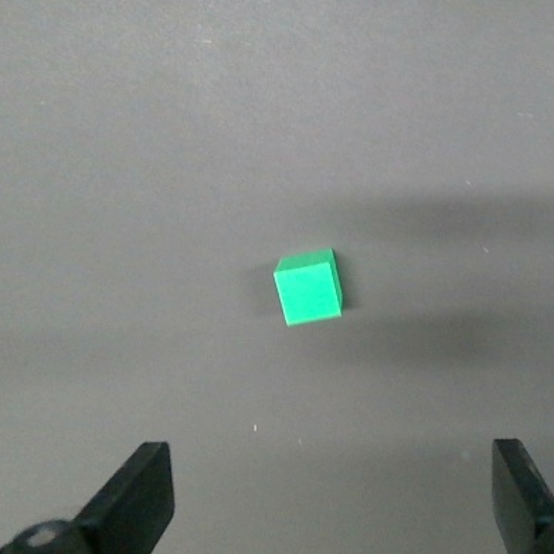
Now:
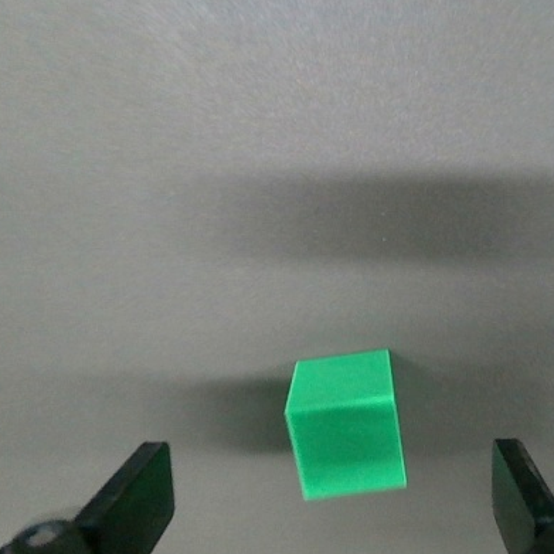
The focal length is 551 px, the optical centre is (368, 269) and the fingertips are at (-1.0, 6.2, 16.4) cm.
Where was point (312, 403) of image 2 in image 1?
[291, 267]
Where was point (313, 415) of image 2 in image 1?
[291, 274]
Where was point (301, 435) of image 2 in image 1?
[285, 286]
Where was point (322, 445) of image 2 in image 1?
[297, 294]
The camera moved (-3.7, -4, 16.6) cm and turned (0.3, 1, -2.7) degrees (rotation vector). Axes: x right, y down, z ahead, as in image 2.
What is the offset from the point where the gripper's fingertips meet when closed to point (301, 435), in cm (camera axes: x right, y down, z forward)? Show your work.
Same point in image 1: (285, 286)
Lens distortion: small
Without the rotation = (285, 286) rotated by (-0.3, -1, 2.7) degrees = (274, 285)
Parallax in y = 285 - 435 = -150 px
Pixels from centre = 285 - 269 = 16 px
Depth = (focal length * move down - pixels from centre * move ahead) / parallax = (551 * (-4) - 16 * 16.6) / (-150) = (-2204 - 265.6) / (-150) = -2469.6 / (-150) = 16.5 cm
Right of the camera = (x - centre x) * depth / focal length = (301 - 368) * 16.5 / 551 = -2.0 cm
Down from the camera = (y - centre y) * depth / focal length = (435 - 269) * 16.5 / 551 = 5.0 cm
From the fingertips = (right, down, depth) - fingertips = (-2.0, 5.0, 16.5) - (-1.0, 6.2, 16.4) = (-1.0, -1.2, 0.1) cm
If I closed now, would that point be between the fingertips? maybe
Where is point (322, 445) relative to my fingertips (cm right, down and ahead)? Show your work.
Same point in image 1: (297, 294)
Lens distortion: small
Without the rotation = (297, 294) rotated by (-0.3, -1, 2.7) degrees = (286, 293)
Parallax in y = 293 - 445 = -152 px
Pixels from centre = 293 - 269 = 24 px
Depth = (focal length * move down - pixels from centre * move ahead) / parallax = (551 * (-4) - 24 * 16.6) / (-152) = (-2204 - 398.4) / (-152) = -2602.4 / (-152) = 17.1 cm
Right of the camera = (x - centre x) * depth / focal length = (322 - 368) * 17.1 / 551 = -1.4 cm
Down from the camera = (y - centre y) * depth / focal length = (445 - 269) * 17.1 / 551 = 5.5 cm
From the fingertips = (right, down, depth) - fingertips = (-1.4, 5.5, 17.1) - (-1.0, 6.2, 16.4) = (-0.4, -0.7, 0.7) cm
If I closed now, would that point be between the fingertips? maybe
